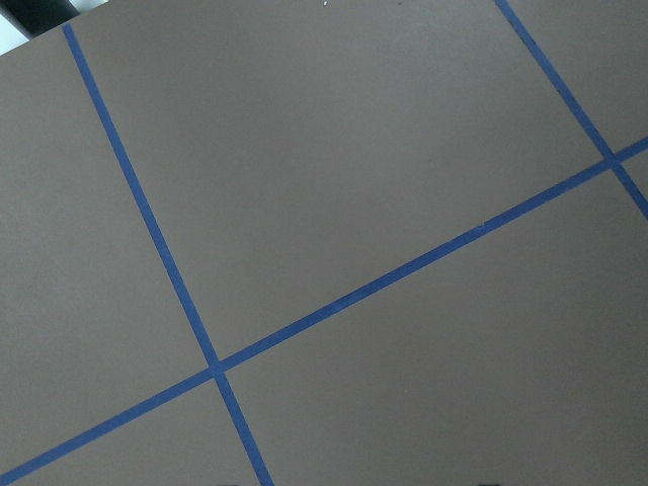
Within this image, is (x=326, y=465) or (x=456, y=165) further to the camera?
(x=456, y=165)

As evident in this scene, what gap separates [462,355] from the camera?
401 millimetres

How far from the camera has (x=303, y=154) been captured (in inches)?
17.59

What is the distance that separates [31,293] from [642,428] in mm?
544

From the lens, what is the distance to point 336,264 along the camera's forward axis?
423mm

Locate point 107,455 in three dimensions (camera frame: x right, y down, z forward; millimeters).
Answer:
(-186, 180, 403)

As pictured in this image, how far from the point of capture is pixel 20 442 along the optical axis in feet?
1.344

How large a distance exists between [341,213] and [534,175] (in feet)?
0.585

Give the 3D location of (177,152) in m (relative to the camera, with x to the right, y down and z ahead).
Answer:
(-0.142, -0.090, 0.455)

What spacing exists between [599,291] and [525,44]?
0.801ft

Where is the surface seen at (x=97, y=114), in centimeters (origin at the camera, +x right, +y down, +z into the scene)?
(-22.6, -13.0, 46.8)

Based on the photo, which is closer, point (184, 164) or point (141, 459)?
point (141, 459)

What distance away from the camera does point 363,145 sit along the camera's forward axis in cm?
44.5

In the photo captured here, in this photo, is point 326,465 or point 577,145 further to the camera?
point 577,145

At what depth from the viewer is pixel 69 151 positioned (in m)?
0.462

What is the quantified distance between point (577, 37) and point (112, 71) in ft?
1.512

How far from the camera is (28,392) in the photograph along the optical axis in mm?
418

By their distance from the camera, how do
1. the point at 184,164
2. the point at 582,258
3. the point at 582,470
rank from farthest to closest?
the point at 184,164, the point at 582,258, the point at 582,470

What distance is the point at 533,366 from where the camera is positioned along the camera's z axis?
1.300 ft

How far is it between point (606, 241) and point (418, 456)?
247 mm

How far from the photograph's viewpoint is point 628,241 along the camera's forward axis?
41.2cm

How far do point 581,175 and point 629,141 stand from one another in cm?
5.7

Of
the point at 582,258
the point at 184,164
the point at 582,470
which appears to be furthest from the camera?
the point at 184,164
